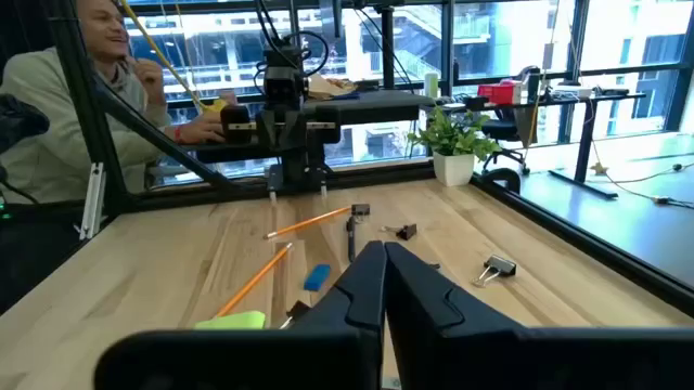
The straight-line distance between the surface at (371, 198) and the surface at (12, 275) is 0.572 meters.
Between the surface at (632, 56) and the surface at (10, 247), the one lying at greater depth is the surface at (632, 56).
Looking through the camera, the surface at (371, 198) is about 0.707 meters away.
